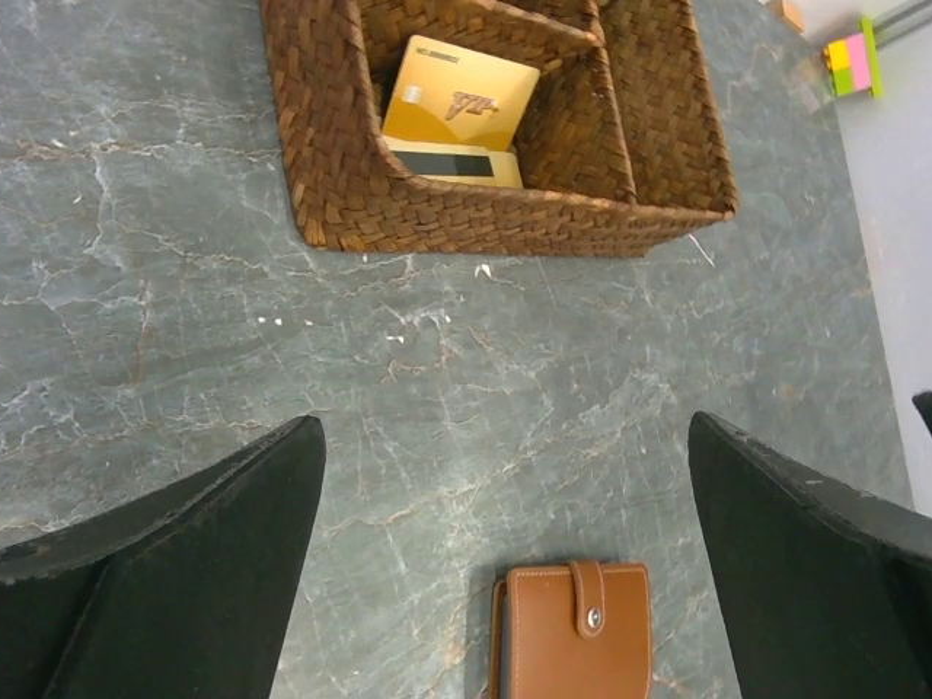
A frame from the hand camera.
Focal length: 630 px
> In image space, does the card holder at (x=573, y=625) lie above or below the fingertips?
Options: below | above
below
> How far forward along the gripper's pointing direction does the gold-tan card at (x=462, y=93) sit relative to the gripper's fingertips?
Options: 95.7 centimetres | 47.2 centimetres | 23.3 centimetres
23.3 centimetres
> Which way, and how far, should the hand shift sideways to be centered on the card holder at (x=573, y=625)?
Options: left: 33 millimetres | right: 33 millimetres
right: 33 millimetres
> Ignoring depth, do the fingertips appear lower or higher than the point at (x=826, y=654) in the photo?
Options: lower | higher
higher
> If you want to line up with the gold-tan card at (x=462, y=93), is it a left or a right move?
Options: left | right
left
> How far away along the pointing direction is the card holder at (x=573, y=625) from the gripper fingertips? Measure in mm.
15 millimetres
